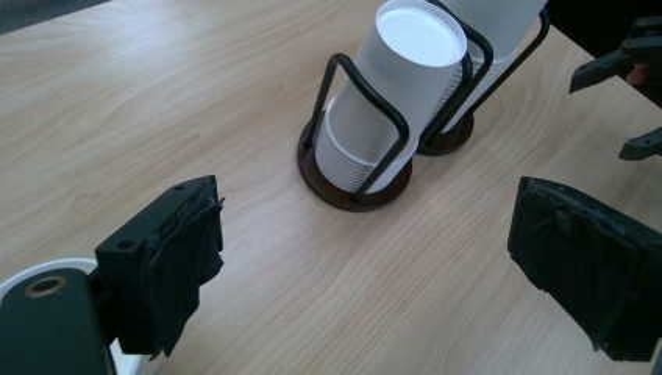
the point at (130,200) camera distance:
26.5 centimeters
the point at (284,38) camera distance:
37.5 centimeters
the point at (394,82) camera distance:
18.8 centimeters
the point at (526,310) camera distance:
28.9 centimeters
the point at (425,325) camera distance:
26.7 centimeters
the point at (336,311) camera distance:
25.8 centimeters
